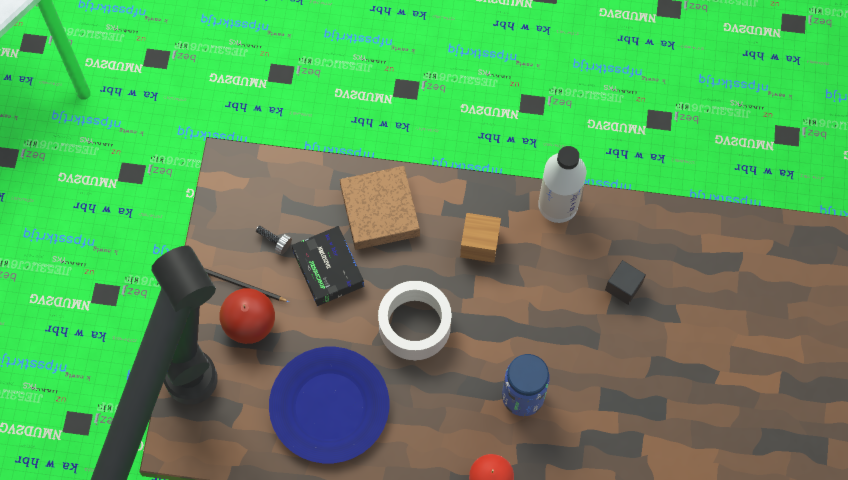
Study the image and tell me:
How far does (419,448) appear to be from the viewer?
2.230 metres

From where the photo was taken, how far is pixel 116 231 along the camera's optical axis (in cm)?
328.4

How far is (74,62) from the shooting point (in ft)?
10.651

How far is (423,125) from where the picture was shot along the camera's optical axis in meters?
3.373

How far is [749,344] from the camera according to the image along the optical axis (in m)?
2.287

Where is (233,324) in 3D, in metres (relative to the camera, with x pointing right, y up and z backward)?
(-0.263, -0.117, -2.227)

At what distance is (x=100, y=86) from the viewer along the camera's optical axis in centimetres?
340.2

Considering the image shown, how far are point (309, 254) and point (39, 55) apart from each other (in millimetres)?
1366

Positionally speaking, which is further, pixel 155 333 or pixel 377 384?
pixel 377 384

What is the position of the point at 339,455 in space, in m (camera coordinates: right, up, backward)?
(-0.116, -0.296, -2.213)

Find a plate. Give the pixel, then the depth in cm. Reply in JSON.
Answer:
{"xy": [329, 405], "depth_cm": 224.7}

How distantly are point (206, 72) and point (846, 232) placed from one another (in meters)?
1.554

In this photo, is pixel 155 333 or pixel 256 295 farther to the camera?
pixel 256 295

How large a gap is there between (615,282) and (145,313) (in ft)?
4.126

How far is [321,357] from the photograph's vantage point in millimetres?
2264

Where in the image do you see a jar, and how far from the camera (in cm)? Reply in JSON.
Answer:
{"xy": [525, 385], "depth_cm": 214.4}

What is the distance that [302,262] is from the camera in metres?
2.298

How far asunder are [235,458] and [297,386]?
131 millimetres

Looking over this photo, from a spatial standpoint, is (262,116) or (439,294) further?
(262,116)
